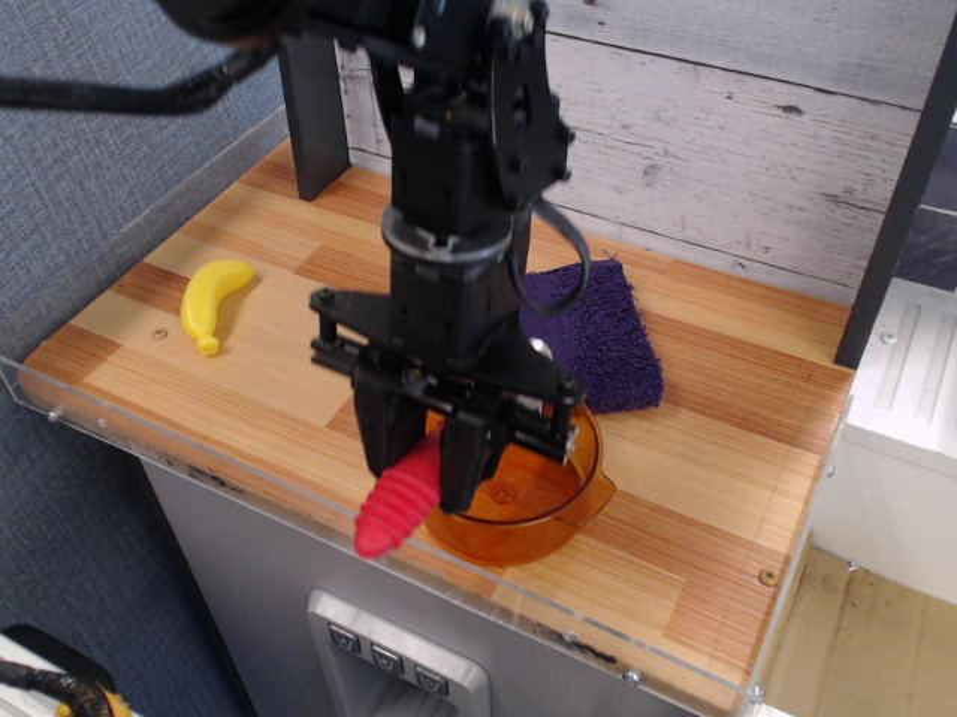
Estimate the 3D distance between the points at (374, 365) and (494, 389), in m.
0.04
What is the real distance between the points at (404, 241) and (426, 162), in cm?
2.4
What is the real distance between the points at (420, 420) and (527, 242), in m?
0.08
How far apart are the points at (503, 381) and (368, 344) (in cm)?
5.5
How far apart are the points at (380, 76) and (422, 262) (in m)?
0.05
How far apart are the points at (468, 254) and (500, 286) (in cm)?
3.6
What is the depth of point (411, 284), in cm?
28.0
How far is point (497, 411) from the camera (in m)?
0.30
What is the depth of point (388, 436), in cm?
32.3
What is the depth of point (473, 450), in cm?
30.2
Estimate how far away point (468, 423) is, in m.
0.30
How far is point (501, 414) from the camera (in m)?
0.30
